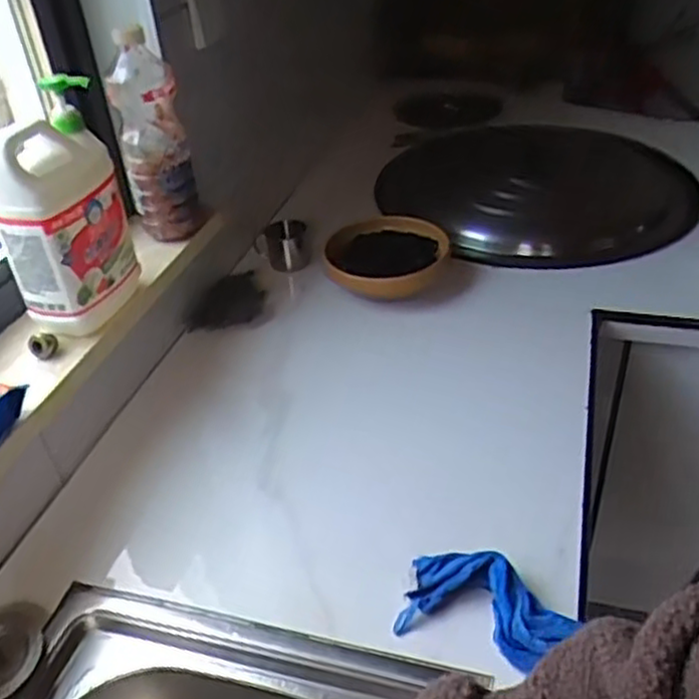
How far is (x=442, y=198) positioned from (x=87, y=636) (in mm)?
893

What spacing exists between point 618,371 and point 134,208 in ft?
2.565

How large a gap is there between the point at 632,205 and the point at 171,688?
1.069 metres

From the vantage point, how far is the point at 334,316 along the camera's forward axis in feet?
3.708

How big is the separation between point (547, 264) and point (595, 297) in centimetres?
12.1

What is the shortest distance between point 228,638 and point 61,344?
0.397 m

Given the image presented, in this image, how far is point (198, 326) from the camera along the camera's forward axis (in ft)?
3.617

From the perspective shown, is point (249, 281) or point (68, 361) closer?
point (68, 361)

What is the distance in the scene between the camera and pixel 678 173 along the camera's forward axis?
132.2 cm

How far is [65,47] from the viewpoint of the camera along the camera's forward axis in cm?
95.2

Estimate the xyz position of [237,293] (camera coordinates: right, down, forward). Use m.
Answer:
(-0.171, -0.085, 1.114)

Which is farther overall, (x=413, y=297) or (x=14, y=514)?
(x=413, y=297)

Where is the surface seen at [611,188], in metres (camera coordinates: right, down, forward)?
(0.458, -0.282, 1.278)

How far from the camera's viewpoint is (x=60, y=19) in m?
0.939

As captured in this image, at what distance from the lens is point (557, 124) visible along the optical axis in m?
1.604

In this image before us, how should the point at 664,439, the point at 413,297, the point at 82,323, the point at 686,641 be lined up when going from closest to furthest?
the point at 686,641
the point at 82,323
the point at 413,297
the point at 664,439

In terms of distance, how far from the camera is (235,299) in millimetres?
1108

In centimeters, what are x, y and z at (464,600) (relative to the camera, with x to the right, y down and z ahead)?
(11.2, 24.5, 71.4)

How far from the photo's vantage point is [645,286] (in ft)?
3.601

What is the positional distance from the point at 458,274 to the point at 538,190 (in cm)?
25.3

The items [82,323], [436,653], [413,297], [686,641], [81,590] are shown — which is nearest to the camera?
[686,641]

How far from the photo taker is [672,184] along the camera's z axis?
4.325 feet

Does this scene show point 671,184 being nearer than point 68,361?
No
